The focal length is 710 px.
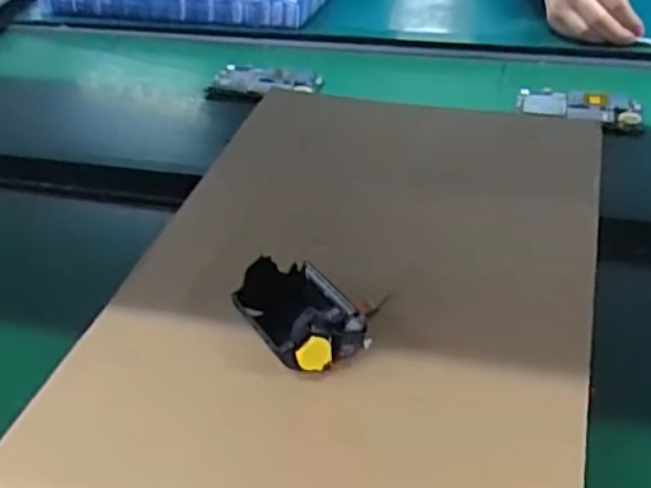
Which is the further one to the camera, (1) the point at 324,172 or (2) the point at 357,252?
(1) the point at 324,172

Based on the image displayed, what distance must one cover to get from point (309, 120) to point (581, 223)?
0.802ft

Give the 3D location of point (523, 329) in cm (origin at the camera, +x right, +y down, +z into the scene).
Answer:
(11.8, 5.1, 42.2)

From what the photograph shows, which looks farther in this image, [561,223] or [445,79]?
[445,79]

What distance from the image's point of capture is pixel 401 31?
90.1 cm

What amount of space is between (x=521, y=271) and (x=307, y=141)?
214 millimetres

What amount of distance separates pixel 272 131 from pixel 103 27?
0.465 metres

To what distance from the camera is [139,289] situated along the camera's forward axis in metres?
0.452

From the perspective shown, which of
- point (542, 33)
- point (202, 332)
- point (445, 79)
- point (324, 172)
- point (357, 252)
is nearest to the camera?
point (202, 332)

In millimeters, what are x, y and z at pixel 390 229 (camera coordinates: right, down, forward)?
(46, -10, 498)

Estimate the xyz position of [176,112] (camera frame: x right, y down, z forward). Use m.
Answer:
(-0.162, -0.143, 0.780)

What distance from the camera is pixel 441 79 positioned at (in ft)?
2.595

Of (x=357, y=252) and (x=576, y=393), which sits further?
(x=357, y=252)

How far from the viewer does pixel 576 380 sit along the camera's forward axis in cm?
39.1

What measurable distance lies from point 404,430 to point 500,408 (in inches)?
2.10

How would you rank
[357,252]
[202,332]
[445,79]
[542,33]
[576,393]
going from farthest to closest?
[542,33]
[445,79]
[357,252]
[202,332]
[576,393]

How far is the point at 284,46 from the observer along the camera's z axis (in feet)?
2.755

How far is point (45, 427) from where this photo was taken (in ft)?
1.242

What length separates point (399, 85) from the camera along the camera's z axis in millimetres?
787

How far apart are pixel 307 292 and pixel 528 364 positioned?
0.135 m

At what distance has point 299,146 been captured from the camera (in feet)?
1.894

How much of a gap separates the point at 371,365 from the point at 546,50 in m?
0.587

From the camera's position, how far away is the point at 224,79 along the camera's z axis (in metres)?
0.806
